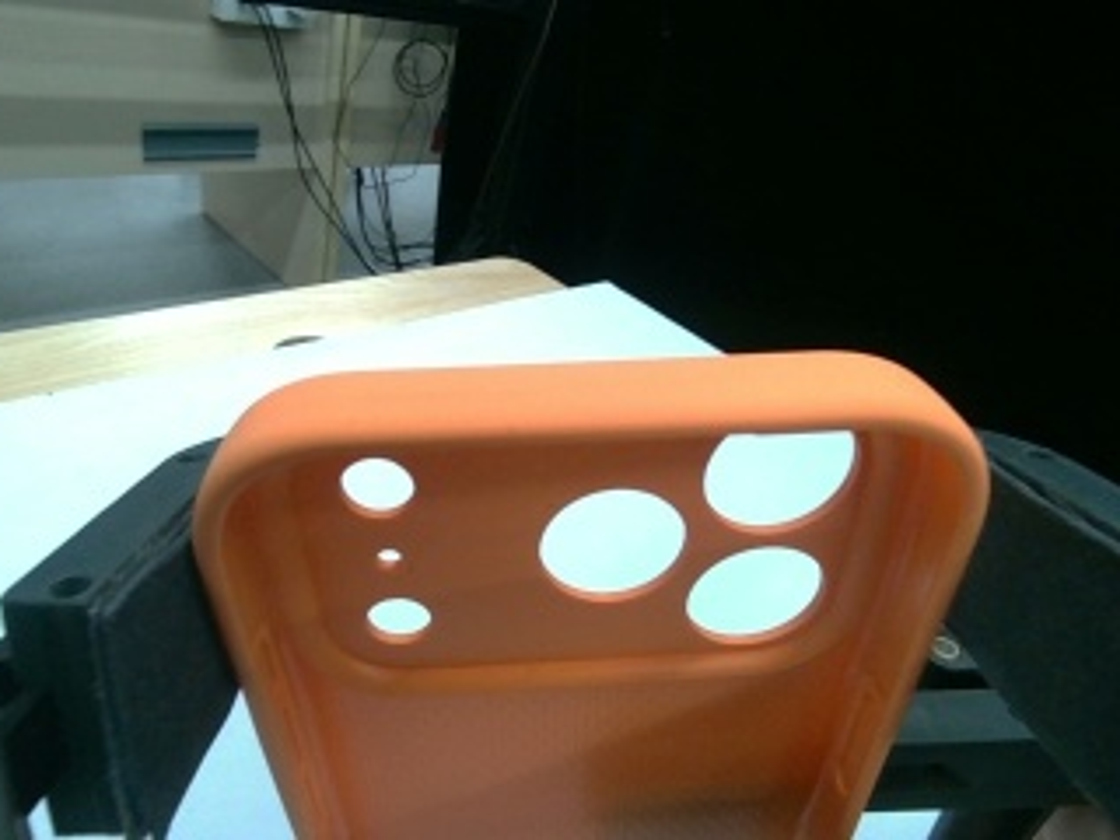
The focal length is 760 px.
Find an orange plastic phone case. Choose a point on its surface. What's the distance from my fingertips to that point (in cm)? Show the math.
Where the fingertips would meet: pixel (593, 463), depth ≈ 11.2 cm
Orange plastic phone case: pixel (502, 691), depth ≈ 9.7 cm
Ahead = object depth - fingertip depth = 9.7 - 11.2 = -1.5 cm
Right of the fingertips ≈ -1.3 cm
Down from the fingertips ≈ 2.8 cm
Total distance = sqrt(ahead^2 + right^2 + down^2) = sqrt((-1.5)^2 + (-1.3)^2 + 2.8^2) = 3.4 cm
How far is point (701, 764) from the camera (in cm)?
10.5
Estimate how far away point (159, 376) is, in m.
0.375
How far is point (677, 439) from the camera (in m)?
0.070
